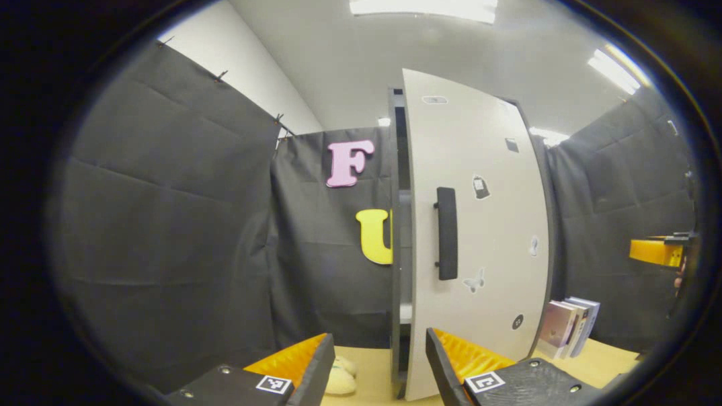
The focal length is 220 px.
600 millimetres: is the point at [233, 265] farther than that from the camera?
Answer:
Yes
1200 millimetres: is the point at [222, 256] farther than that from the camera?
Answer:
No
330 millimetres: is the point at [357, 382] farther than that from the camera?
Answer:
Yes
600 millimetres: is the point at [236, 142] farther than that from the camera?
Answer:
Yes
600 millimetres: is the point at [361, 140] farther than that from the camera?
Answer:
Yes
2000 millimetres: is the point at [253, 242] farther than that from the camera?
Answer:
No
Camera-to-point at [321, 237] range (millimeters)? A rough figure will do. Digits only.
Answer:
1094
